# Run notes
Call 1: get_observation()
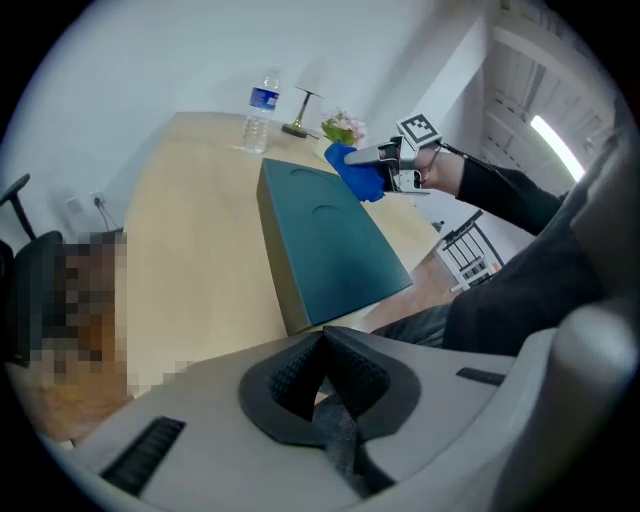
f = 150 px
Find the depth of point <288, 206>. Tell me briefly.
Its depth is about 16.2cm.
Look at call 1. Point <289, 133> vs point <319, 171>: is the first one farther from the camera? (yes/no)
yes
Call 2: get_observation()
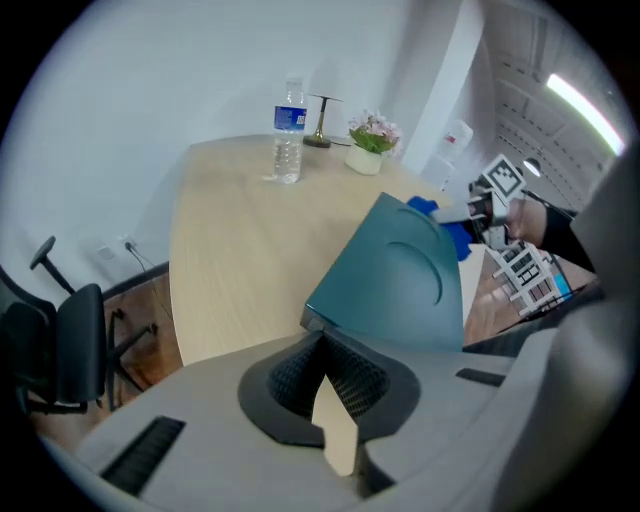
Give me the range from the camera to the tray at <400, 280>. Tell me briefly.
Somewhere near 14.5cm.
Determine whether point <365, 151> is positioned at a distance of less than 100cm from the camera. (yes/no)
yes
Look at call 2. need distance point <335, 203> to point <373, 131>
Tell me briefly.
It's about 28.5cm.
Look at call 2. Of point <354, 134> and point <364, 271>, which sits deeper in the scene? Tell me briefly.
Looks like point <354, 134>.
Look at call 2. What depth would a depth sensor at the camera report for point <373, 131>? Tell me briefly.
Roughly 36.0cm.
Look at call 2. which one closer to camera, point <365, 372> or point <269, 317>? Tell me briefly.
It's point <365, 372>.
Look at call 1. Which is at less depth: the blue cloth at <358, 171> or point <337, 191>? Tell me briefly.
Point <337, 191> is closest.
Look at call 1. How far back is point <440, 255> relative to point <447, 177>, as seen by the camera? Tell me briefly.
Around 275.2cm deeper.
